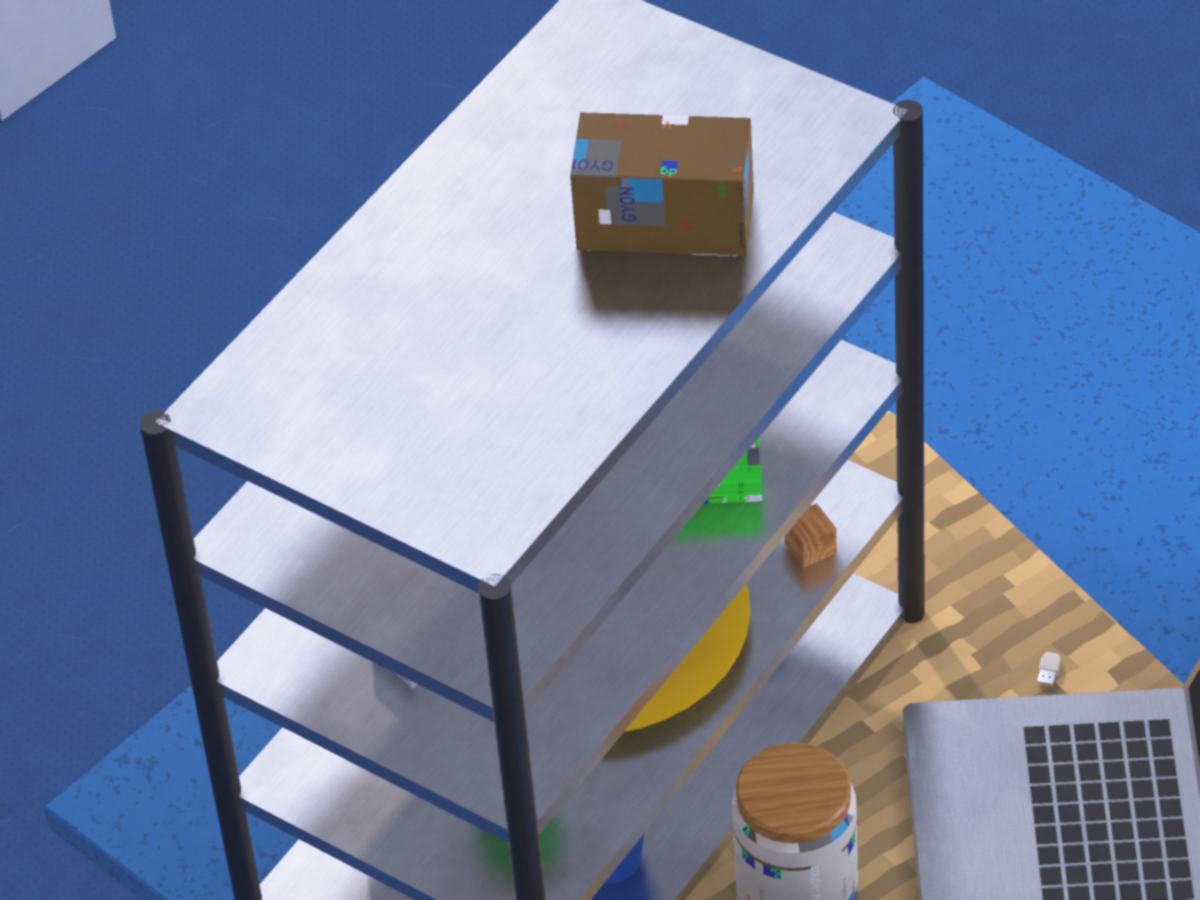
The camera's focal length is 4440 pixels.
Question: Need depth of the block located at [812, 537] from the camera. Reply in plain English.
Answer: Relative to the camera, the block located at [812, 537] sits at a depth of 3.31 m.

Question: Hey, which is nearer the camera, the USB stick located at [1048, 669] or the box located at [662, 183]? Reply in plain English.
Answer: Between the USB stick located at [1048, 669] and the box located at [662, 183], the one closer to the camera is the box.

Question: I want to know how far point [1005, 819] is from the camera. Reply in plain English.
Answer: The z-distance from the camera to point [1005, 819] is 3.33 m.

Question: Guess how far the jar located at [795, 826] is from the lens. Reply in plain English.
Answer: Seen from the camera, the jar located at [795, 826] lies at a depth of 3.17 m.

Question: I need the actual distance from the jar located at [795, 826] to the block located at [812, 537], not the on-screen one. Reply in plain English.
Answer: Between the jar located at [795, 826] and the block located at [812, 537], the distance is 0.25 m.

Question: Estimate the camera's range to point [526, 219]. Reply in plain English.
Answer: In camera coordinates, point [526, 219] has a depth of 3.03 m.

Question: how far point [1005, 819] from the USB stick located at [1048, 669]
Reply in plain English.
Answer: A straight line from point [1005, 819] to the USB stick located at [1048, 669] would be 0.15 m long.

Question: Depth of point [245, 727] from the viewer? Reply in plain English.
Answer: The camera sees point [245, 727] at a depth of 3.45 m.

